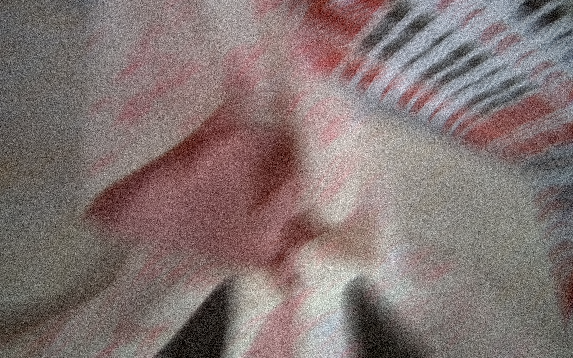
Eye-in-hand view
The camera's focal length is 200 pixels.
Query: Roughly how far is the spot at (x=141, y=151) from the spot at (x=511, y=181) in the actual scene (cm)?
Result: 55.5 centimeters
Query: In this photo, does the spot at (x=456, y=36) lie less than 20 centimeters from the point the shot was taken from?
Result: Nope
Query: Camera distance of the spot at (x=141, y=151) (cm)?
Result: 10.1 centimeters
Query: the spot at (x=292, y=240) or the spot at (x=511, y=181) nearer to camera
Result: The spot at (x=292, y=240)
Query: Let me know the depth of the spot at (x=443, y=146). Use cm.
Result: 31.4 centimeters
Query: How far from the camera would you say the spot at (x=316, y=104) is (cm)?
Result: 15.6 centimeters
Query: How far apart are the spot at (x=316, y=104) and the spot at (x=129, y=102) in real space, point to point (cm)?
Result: 11.6 centimeters
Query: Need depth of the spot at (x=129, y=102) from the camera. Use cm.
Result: 9.8 centimeters
